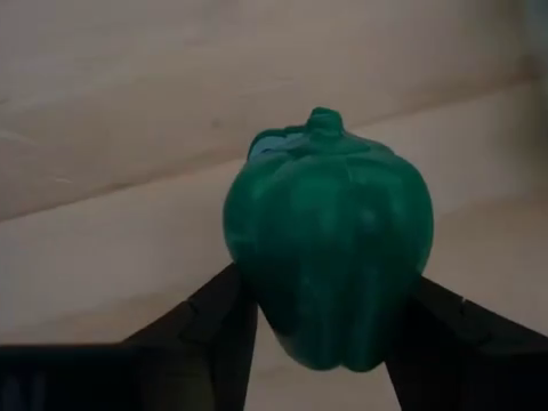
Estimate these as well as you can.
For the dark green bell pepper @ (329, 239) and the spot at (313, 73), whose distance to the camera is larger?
The farther one is the spot at (313, 73).
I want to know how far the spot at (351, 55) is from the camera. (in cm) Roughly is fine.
It's about 17 centimetres away.
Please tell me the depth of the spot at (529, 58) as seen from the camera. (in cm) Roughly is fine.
The spot at (529, 58) sits about 17 centimetres away.
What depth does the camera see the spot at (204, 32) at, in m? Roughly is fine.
Looks like 0.16 metres.
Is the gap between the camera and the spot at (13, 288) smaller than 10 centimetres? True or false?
false
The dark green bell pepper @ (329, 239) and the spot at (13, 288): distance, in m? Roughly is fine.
It comes to 0.16 metres.
